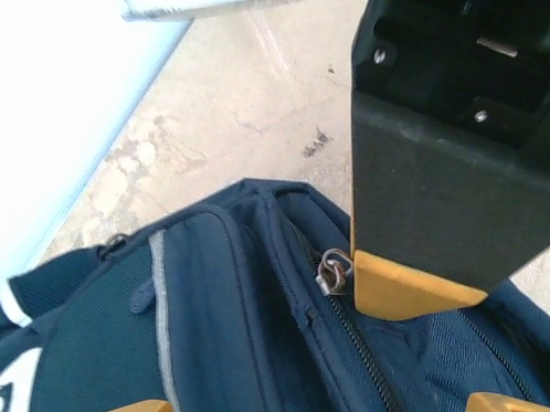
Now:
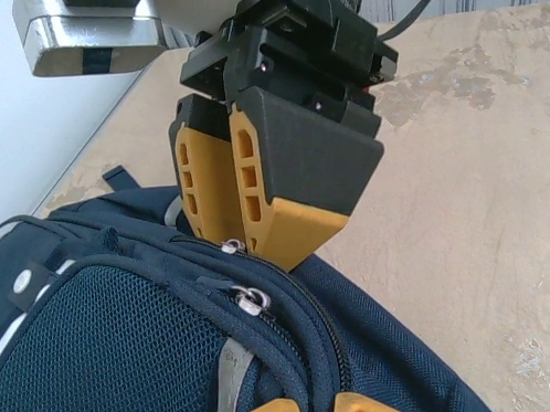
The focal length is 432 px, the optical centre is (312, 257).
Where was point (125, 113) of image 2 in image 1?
[181, 56]
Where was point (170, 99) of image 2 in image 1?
[225, 41]
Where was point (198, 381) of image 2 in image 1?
moved
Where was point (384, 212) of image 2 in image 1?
hidden
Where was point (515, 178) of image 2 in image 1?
out of view
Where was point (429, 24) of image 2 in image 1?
out of view
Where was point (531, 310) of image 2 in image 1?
out of view
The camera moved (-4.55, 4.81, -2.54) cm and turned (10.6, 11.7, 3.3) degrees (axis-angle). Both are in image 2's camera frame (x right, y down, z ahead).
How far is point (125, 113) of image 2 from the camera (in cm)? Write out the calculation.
Match in image 1: (181, 56)
Lens distortion: small
With the camera's turn undone = (181, 56) rotated by (-10.6, -11.7, -3.3) degrees = (80, 144)
Parallax in x = 80 - 125 = -45 px
Pixels from centre = 80 - 312 = -232 px
Depth = (focal length · move right - pixels from centre · move ahead) / parallax = (432 · (-4.55) - (-232) · (-2.54)) / (-45) = (-1965.6 - 589.28) / (-45) = -2554.88 / (-45) = 56.8 cm
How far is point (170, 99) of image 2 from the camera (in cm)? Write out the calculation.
Match in image 1: (225, 41)
Lens distortion: small
With the camera's turn undone = (225, 41) rotated by (-10.6, -11.7, -3.3) degrees = (128, 131)
Parallax in x = 128 - 170 = -42 px
Pixels from centre = 128 - 312 = -184 px
Depth = (focal length · move right - pixels from centre · move ahead) / parallax = (432 · (-4.55) - (-184) · (-2.54)) / (-42) = (-1965.6 - 467.36) / (-42) = -2432.96 / (-42) = 57.9 cm
